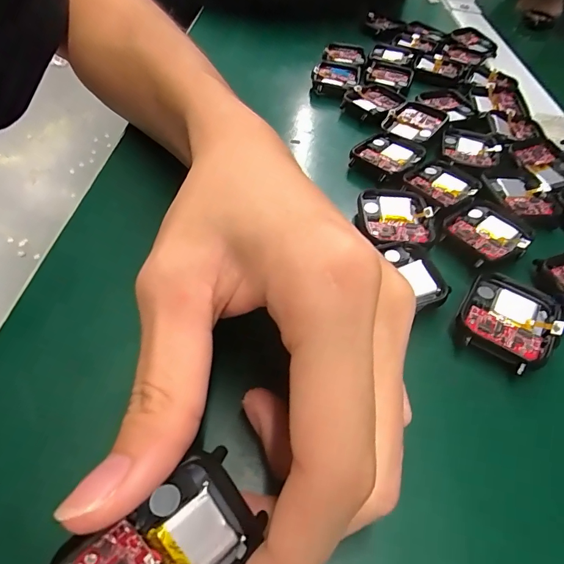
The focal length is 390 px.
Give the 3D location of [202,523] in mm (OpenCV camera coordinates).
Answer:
(-20, 61, 99)

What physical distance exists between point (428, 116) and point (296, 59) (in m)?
0.150

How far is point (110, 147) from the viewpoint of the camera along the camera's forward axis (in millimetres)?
1540

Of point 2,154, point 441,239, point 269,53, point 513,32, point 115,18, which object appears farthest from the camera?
point 2,154

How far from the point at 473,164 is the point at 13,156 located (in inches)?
62.49

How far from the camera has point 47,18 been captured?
25.2cm

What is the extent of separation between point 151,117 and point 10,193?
1444 millimetres

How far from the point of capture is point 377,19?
1.363ft

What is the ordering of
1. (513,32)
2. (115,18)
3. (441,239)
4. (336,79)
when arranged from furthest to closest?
(513,32) > (336,79) > (115,18) > (441,239)

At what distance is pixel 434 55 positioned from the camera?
355 millimetres

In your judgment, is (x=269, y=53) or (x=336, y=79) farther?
(x=269, y=53)

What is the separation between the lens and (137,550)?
0.092 metres

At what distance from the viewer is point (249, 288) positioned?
110 millimetres

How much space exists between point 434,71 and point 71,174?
1403 millimetres

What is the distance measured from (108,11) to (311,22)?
22.5 centimetres

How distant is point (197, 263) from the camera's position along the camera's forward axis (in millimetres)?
115

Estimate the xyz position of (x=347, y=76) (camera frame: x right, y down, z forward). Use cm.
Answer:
(5.4, -17.0, 32.5)

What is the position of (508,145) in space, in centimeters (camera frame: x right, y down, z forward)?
(14.9, -9.0, 25.8)

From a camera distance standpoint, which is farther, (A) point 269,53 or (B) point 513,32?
(B) point 513,32

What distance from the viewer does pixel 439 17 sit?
502mm

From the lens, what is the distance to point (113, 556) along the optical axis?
90mm

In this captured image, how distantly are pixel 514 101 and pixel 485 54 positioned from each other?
0.113m
